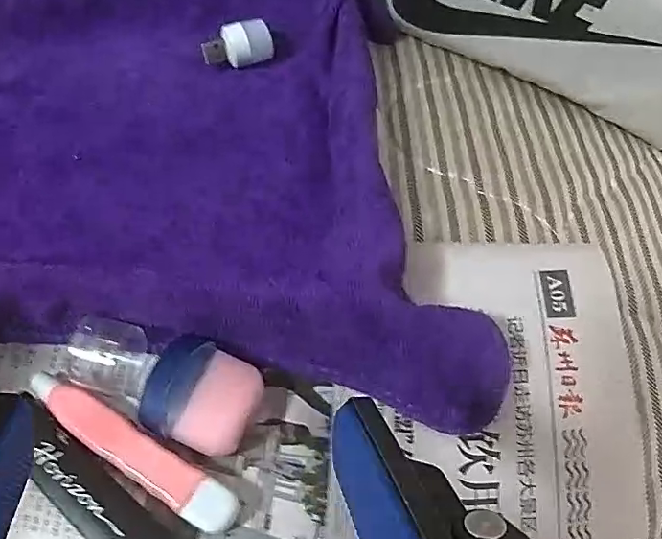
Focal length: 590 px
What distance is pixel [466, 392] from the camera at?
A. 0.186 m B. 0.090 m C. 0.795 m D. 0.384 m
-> A.
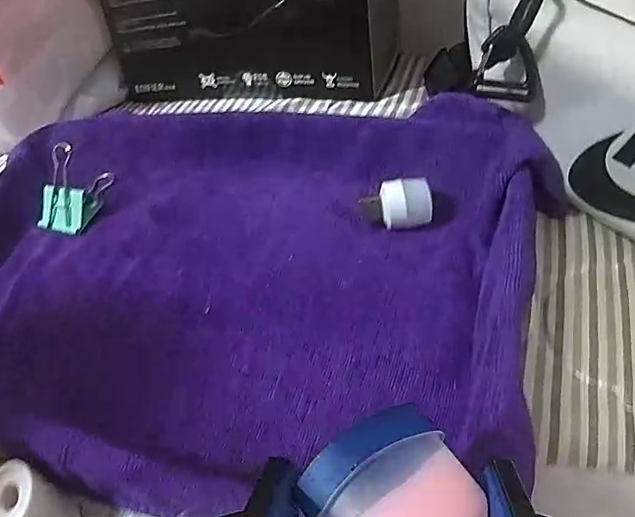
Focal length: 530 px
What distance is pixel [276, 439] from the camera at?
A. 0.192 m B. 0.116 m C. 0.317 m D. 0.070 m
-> A.
